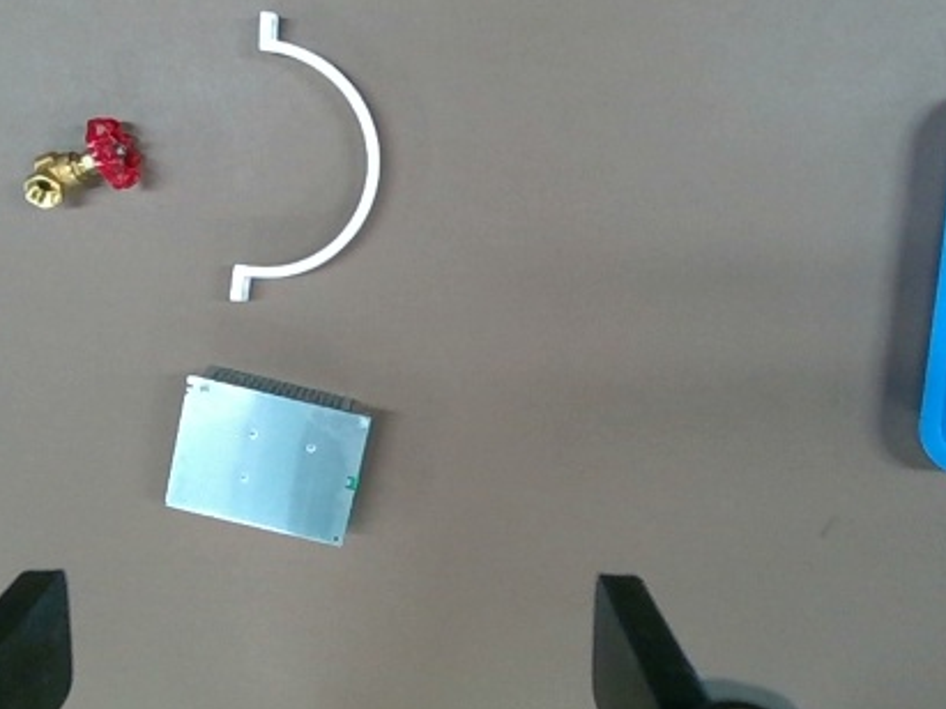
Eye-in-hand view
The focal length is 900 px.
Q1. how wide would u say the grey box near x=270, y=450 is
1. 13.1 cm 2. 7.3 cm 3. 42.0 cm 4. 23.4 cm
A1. 1

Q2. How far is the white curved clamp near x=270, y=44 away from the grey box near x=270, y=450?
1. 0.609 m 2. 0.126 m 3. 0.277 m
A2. 3

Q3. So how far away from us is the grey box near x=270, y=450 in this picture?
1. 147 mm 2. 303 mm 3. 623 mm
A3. 3

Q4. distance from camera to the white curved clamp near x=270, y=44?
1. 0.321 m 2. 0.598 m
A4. 2

